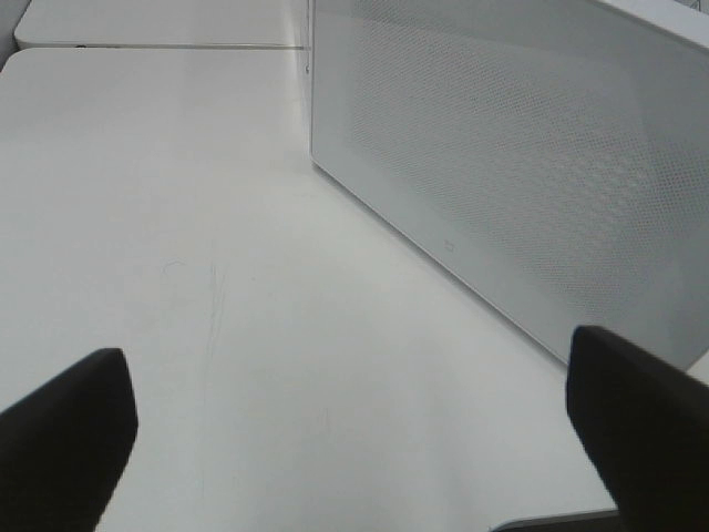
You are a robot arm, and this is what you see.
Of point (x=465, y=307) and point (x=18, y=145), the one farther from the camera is point (x=18, y=145).
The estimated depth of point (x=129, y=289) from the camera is 43.4 cm.
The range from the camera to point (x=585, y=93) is 29.6 cm.
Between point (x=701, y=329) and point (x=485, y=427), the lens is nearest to point (x=701, y=329).
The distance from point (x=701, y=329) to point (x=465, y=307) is 17.0 cm.
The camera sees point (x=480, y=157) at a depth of 37.2 cm.
